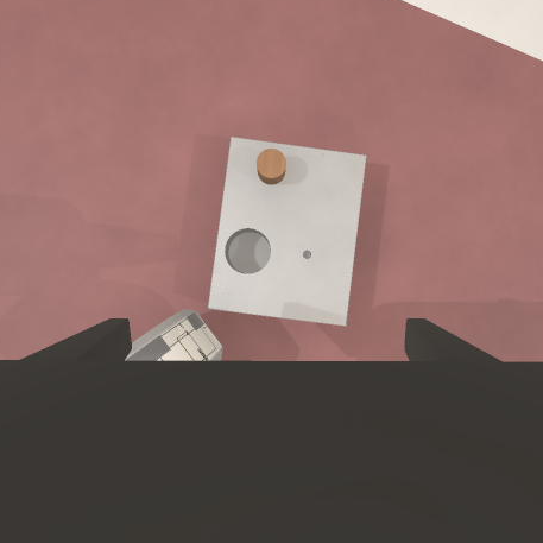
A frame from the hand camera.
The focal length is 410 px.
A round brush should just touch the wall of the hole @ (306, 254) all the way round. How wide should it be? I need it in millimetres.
5
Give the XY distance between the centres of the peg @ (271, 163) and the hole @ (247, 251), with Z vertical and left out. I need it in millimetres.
51
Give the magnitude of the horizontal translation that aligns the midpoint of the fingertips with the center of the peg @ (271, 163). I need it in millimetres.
85
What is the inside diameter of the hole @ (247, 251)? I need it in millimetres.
28
